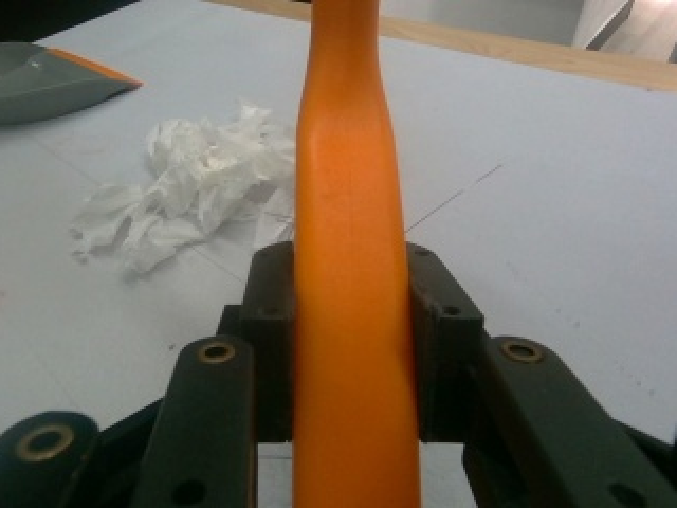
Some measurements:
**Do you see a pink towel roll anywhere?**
No.

**Locate the dustpan with one point.**
(11, 79)

**Do you have the scraps in sight?**
Yes.

